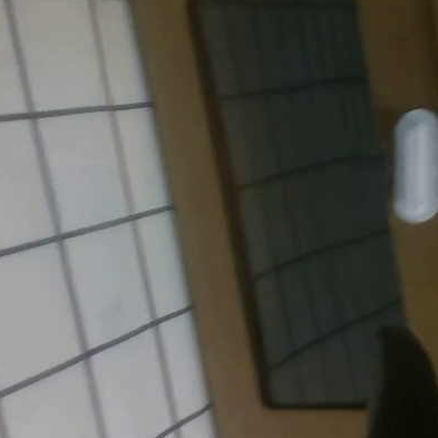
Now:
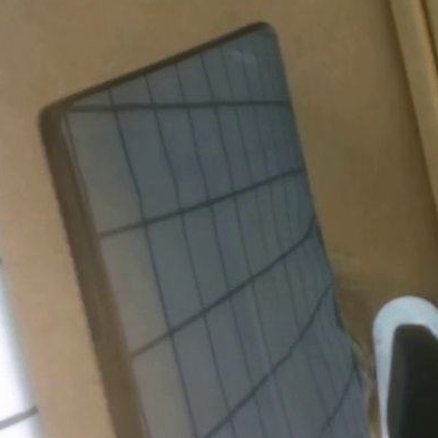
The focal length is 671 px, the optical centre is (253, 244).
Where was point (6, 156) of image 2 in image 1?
[163, 27]
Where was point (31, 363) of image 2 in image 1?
[176, 170]
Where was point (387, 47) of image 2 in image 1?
out of view
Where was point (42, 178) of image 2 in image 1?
[187, 41]
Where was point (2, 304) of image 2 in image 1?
[155, 134]
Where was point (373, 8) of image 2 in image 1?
out of view
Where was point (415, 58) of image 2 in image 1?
out of view
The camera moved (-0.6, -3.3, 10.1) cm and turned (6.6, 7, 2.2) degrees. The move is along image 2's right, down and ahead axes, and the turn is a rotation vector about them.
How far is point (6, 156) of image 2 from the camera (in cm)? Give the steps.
Match in image 1: (163, 27)
Lens distortion: small
With the camera's turn undone = (163, 27) rotated by (-6.6, -7, -2.2) degrees = (75, 111)
Disparity in x = 75 - 6 = 69 px
Pixels from centre = 75 - 253 = -178 px
Depth = (focal length × move right - pixels from centre × move ahead) / disparity = (671 × (-0.6) - (-178) × 10.1) / 69 = (-402.6 - (-1797.8)) / 69 = 1395.2 / 69 = 20.2 cm
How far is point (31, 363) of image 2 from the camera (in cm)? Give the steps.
Match in image 1: (176, 170)
Lens distortion: small
With the camera's turn undone = (176, 170) rotated by (-6.6, -7, -2.2) degrees = (91, 252)
Disparity in y = 252 - 363 = -111 px
Pixels from centre = 252 - 244 = 8 px
Depth = (focal length × move down - pixels from centre × move ahead) / disparity = (671 × (-3.3) - 8 × 10.1) / (-111) = (-2214.3 - 80.8) / (-111) = -2295.1 / (-111) = 20.7 cm
